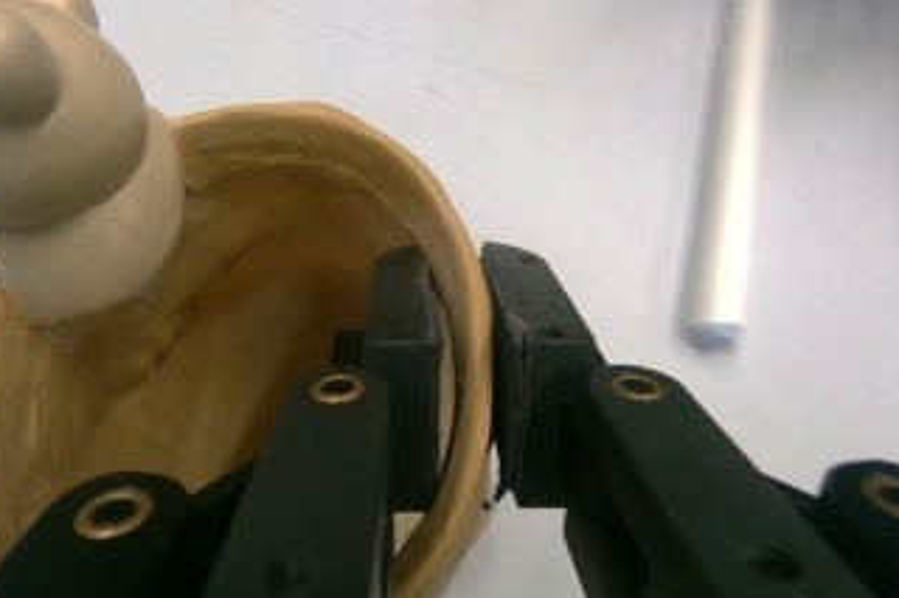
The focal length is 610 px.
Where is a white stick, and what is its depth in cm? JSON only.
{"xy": [717, 273], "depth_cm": 16.9}
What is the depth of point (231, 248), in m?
0.10
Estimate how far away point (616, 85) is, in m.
0.21
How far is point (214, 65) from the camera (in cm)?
19.6
